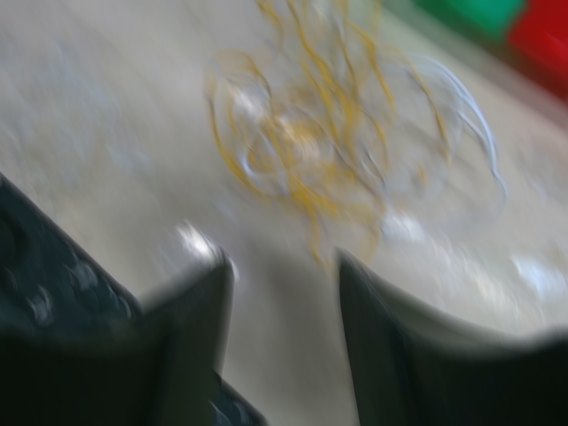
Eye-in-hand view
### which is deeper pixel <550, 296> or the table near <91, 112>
The table near <91, 112> is deeper.

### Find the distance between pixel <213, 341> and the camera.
Roughly 11.4 cm from the viewpoint.

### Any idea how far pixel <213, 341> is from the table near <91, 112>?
Best guess: 16.5 cm.

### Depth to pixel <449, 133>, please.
Its depth is about 18.6 cm.

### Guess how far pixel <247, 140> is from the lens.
19.9 cm or so.

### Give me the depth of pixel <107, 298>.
About 19.5 cm from the camera.

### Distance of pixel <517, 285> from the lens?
It's about 17.4 cm away.

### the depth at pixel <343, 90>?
It's roughly 19.6 cm from the lens.

